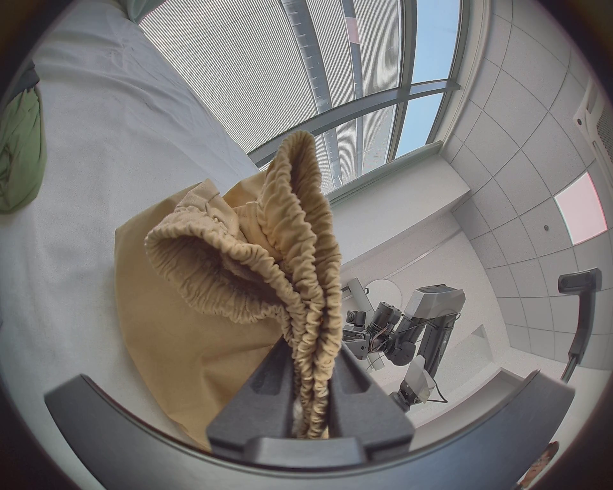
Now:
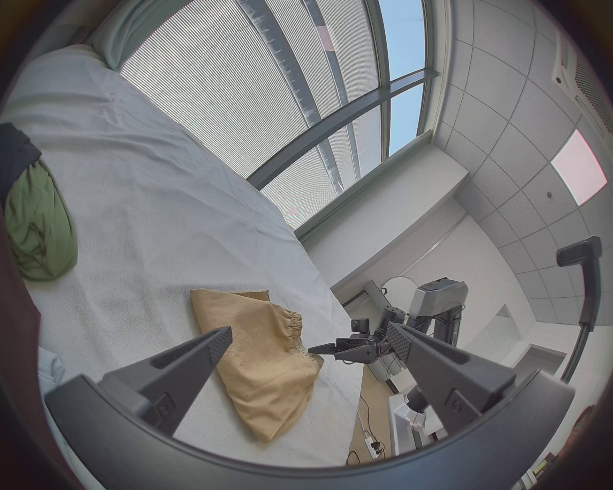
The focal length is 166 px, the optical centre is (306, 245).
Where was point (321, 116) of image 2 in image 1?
[333, 105]
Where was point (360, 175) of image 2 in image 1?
[362, 173]
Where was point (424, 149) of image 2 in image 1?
[431, 159]
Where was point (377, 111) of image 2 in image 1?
[392, 111]
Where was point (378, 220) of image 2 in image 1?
[373, 219]
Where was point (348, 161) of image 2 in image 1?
[352, 157]
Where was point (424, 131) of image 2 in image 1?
[434, 140]
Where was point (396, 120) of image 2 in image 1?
[409, 124]
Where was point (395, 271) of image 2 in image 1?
[381, 273]
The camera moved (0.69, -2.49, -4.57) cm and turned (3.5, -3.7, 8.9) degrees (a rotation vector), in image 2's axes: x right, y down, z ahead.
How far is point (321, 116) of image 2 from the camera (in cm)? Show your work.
In image 1: (333, 105)
Lens distortion: too large to triangulate
Depth by eye ≈ 125.1 cm
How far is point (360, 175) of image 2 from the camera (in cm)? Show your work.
In image 1: (362, 173)
Lens distortion: too large to triangulate
Depth by eye ≈ 217.9 cm
